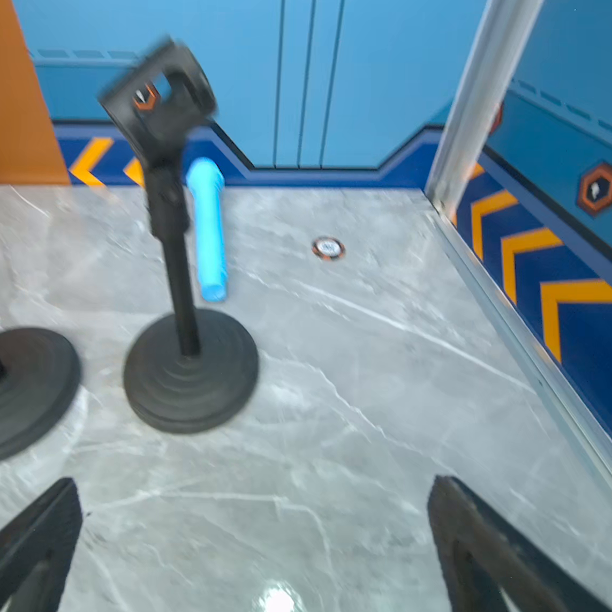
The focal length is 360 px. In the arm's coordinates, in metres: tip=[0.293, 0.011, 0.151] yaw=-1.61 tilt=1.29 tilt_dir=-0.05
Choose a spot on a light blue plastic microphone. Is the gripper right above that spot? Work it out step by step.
Light blue plastic microphone: pixel (205, 181)
Where the gripper would land: (252, 608)
Offset right in the image ~ -0.067 m
Offset up in the image ~ 0.398 m
Image right, in the arm's axes = (cos(yaw), sin(yaw)) = (cos(-1.61), sin(-1.61)) = (-0.039, -0.999)
Image up, in the arm's axes = (-sin(yaw), cos(yaw)) = (0.999, -0.039)
Move = offset right * image right + offset up * image up = -0.067 * (-0.039, -0.999) + 0.398 * (0.999, -0.039) = (0.400, 0.051) m
Target = tip + move = (0.293, 0.011) + (0.400, 0.051) = (0.693, 0.062) m
Distance to move = sqrt(0.400**2 + 0.051**2) = 0.403 m
Lined up (within 0.02 m)? 0.403 >= 0.02, so no
